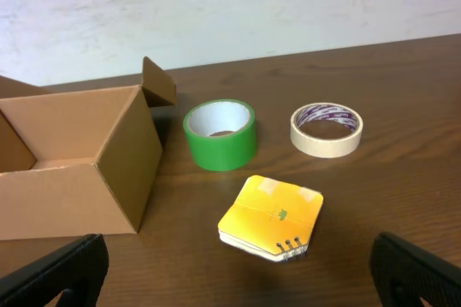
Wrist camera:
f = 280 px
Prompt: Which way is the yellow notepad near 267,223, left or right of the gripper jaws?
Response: Right

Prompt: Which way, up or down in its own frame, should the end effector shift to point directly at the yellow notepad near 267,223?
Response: Down

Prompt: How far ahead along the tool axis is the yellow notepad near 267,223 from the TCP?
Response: Around 5.4 in

